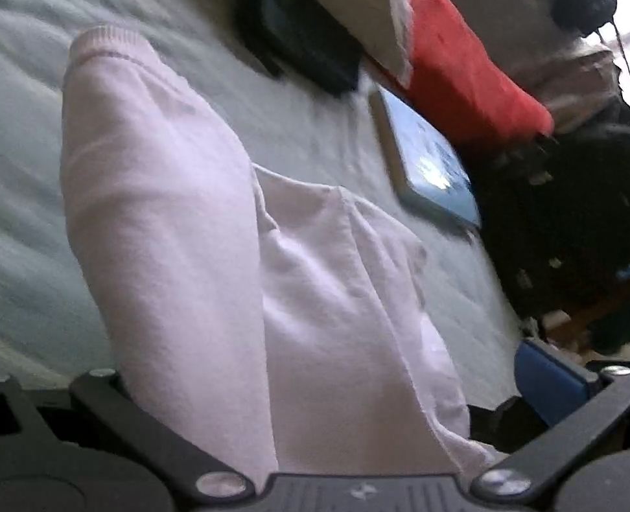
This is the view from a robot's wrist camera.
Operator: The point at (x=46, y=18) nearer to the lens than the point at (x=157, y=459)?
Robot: no
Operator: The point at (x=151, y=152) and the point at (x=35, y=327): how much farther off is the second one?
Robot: 9.2 centimeters
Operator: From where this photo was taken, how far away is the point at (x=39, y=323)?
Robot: 20.2 centimeters
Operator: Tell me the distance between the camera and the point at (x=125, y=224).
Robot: 10.0 centimeters
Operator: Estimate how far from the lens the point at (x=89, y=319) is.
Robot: 22.6 centimeters
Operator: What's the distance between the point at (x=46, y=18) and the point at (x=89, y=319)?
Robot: 20.2 centimeters
